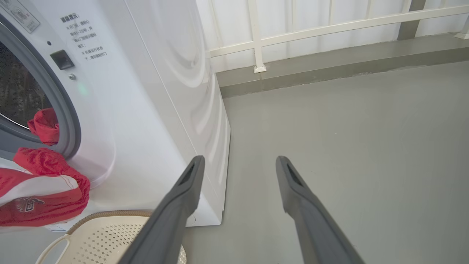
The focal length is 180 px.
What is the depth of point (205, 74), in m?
0.492
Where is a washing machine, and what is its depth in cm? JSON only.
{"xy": [110, 62], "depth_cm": 19.8}
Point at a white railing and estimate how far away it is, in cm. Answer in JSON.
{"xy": [390, 20], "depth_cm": 83.9}
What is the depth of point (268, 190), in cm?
52.1
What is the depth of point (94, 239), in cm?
43.6
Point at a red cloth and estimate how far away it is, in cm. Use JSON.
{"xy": [43, 125], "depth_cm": 36.1}
